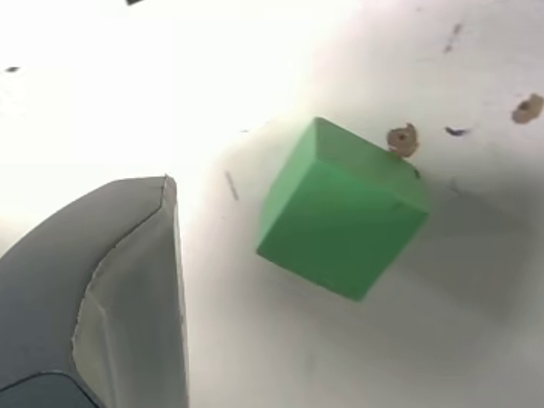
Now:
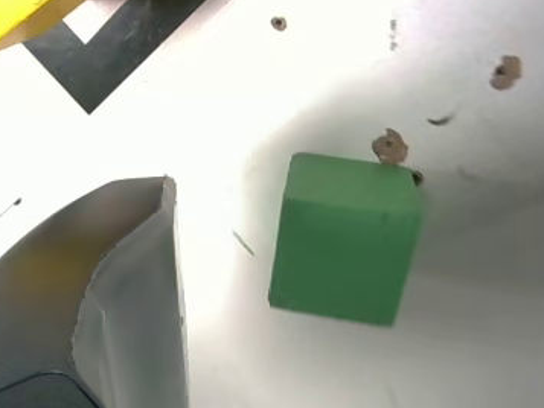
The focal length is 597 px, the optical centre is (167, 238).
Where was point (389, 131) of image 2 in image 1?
[408, 126]
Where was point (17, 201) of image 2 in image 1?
[13, 69]
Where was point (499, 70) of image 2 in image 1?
[523, 105]
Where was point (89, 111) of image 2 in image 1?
[129, 2]
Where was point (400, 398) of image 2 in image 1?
[313, 363]
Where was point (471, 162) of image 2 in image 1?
[465, 177]
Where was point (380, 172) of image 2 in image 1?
[388, 161]
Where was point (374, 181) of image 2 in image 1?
[384, 168]
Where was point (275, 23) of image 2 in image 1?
out of view
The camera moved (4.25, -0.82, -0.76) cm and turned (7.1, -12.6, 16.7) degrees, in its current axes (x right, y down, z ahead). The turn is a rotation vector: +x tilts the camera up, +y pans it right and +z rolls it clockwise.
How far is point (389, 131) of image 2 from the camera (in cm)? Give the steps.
Match in image 1: (408, 126)
Lens distortion: small
Without the rotation = (408, 126) rotated by (-7.1, 12.6, -16.7) degrees = (530, 102)
Shift in x = 530 - 389 = 141 px
Pixels from centre = 530 - 167 = 363 px
Depth = (focal length * move right - pixels from centre * move ahead) / shift = (597 * 4.25 - 363 * (-0.76)) / 141 = (2537.25 - (-275.88)) / 141 = 2813.13 / 141 = 20.0 cm
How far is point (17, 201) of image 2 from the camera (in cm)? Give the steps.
Match in image 1: (13, 69)
Lens distortion: small
Without the rotation = (13, 69) rotated by (-7.1, 12.6, -16.7) degrees = (119, 180)
Shift in x = 119 - 17 = 102 px
Pixels from centre = 119 - 167 = -48 px
Depth = (focal length * move right - pixels from centre * move ahead) / shift = (597 * 4.25 - (-48) * (-0.76)) / 102 = (2537.25 - 36.48) / 102 = 2500.77 / 102 = 24.5 cm
